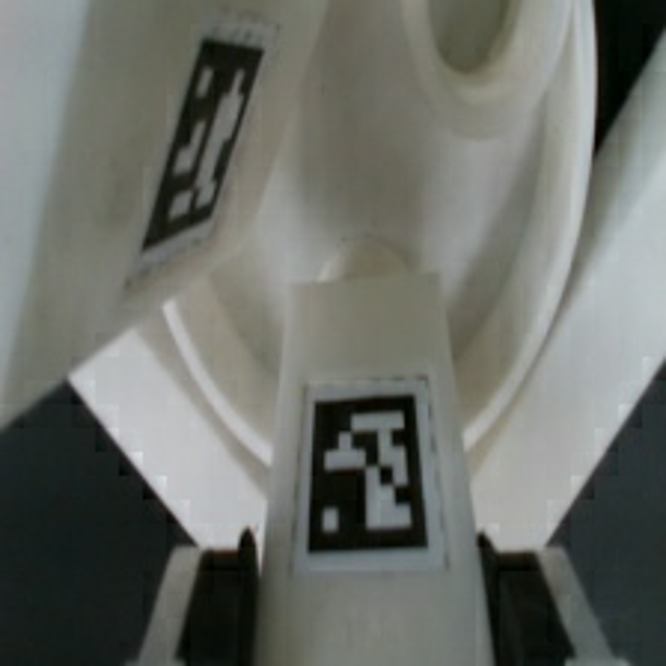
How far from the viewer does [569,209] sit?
10.3cm

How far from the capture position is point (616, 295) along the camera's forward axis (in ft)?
0.347

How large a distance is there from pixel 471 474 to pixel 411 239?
0.038 m

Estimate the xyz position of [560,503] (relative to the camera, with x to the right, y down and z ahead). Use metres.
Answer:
(0.055, 0.024, 0.116)

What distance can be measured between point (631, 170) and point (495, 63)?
0.032 metres

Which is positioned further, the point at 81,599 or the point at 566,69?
the point at 81,599

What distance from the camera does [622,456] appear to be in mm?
143

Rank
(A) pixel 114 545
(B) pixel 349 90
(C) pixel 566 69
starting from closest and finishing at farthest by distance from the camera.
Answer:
1. (C) pixel 566 69
2. (B) pixel 349 90
3. (A) pixel 114 545

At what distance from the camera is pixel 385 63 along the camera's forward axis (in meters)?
0.121

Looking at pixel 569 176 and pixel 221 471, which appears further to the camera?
pixel 221 471

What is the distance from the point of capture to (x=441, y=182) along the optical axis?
0.124 meters

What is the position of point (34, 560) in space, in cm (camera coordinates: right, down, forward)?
(-12.0, 5.2, 18.5)

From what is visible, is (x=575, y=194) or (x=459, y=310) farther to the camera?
(x=459, y=310)

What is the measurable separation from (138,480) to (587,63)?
0.157 metres

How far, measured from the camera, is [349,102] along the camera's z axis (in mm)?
124

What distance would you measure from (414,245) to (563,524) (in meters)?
0.073

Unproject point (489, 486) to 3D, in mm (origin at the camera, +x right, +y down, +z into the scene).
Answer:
(38, 22, 119)

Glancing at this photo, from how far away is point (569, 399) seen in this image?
4.38 inches

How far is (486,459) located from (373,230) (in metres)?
0.045

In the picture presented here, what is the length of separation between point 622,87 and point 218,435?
11.6 centimetres

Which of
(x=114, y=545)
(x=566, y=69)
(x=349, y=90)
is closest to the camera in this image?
(x=566, y=69)

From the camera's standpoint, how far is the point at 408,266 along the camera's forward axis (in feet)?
0.427

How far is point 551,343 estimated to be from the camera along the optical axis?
0.110 m
